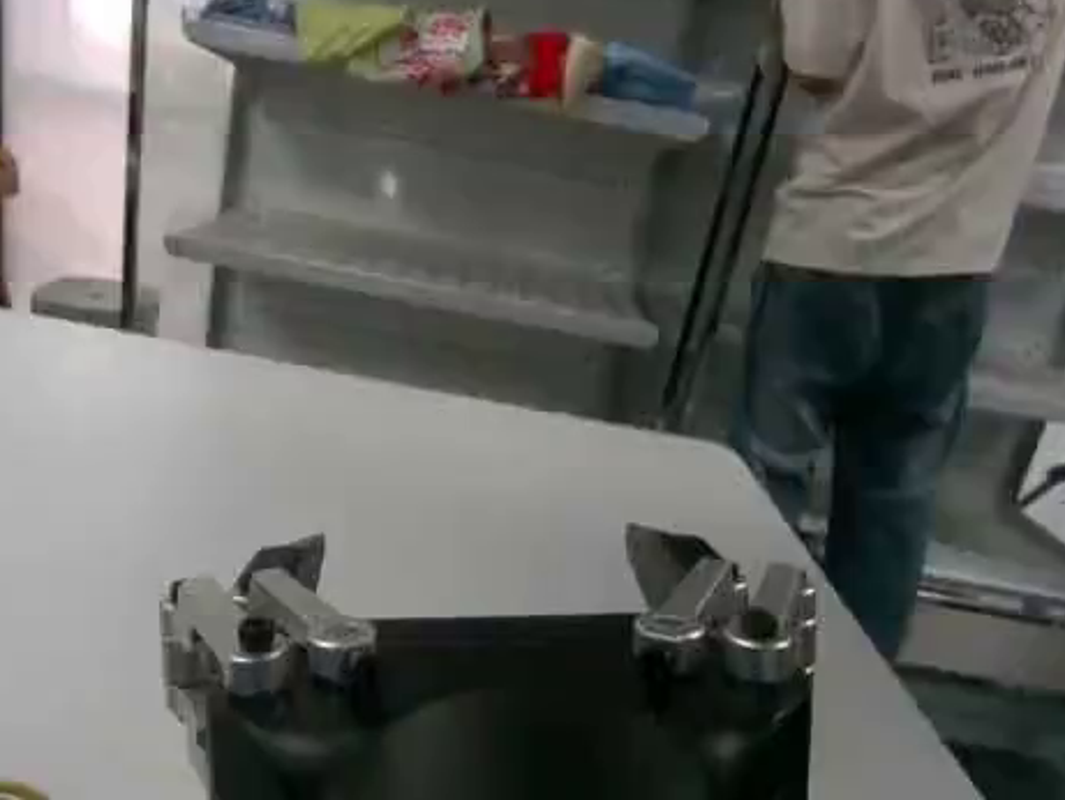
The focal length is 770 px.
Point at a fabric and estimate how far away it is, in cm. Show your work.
Location: (862, 343)
Edges: (732, 435), (940, 466)
Apparent size = √((940 - 732)² + (466 - 435)²) = 210 px
Real size ≈ 31.8 cm
Depth = focal length · real size / apparent size = 770 · 31.8 / 210 = 116.6 cm
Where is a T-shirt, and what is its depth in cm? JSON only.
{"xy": [934, 26], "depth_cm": 99.4}
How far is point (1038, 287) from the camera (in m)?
1.622
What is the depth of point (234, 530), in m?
0.429
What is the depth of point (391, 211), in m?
1.687
